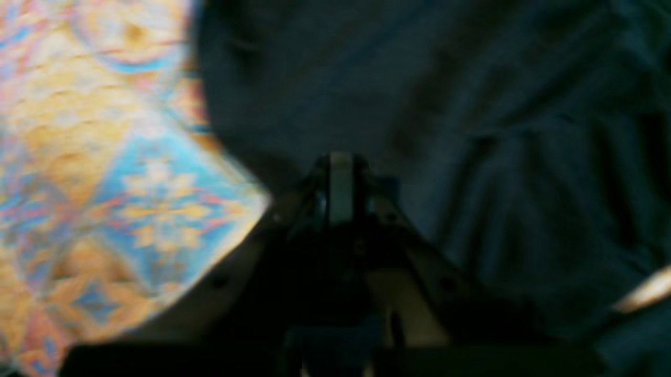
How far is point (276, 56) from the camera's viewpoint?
15.2 cm

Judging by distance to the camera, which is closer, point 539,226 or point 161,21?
point 539,226

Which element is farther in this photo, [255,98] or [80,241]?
[80,241]

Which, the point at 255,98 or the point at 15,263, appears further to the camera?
the point at 15,263

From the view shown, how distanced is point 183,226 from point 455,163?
16.5 cm

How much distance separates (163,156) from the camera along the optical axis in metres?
0.176

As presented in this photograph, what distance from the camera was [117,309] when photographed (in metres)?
0.193

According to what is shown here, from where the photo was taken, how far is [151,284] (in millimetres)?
186

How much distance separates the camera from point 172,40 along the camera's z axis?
0.167 m

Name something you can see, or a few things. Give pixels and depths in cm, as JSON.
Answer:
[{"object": "t-shirt", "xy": [472, 131], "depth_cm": 14.0}, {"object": "table", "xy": [105, 184], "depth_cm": 18.5}]

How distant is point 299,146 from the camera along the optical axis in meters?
0.155

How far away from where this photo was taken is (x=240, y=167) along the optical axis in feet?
0.549

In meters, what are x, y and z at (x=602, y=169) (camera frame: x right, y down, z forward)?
(0.123, -0.010, 0.132)

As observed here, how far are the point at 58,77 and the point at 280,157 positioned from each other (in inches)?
6.37

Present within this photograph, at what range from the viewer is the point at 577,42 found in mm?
128

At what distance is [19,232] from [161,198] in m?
0.123

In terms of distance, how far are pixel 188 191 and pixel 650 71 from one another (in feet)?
0.791

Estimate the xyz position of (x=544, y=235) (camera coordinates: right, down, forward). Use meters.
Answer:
(0.099, 0.021, 0.138)
